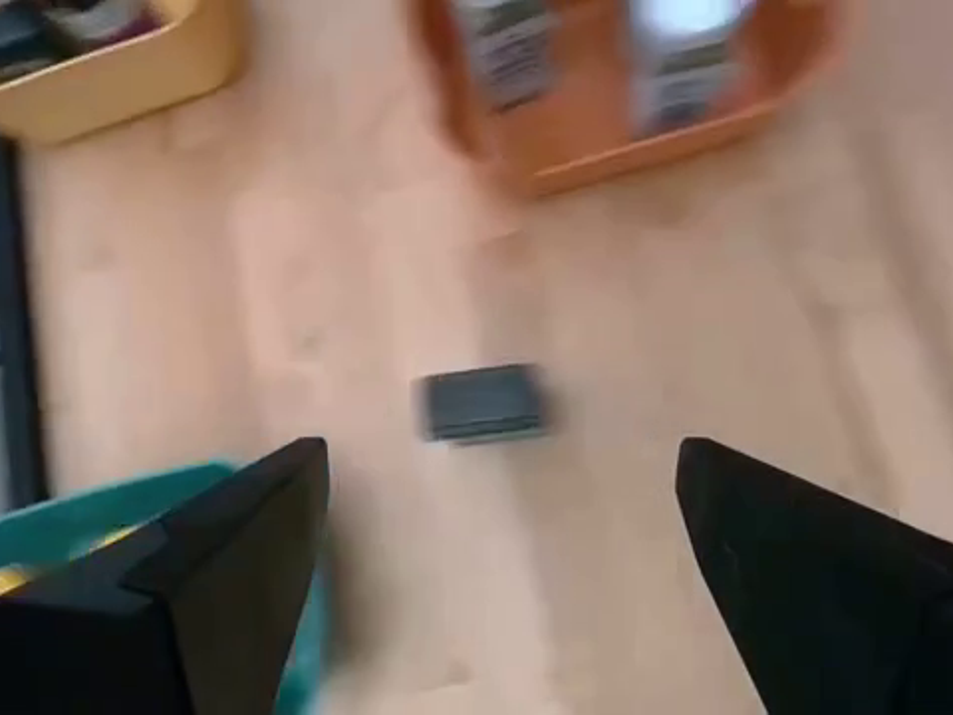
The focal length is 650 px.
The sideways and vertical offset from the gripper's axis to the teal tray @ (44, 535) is 24 centimeters left and 16 centimeters down.
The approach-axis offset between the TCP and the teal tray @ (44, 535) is 21 centimeters.
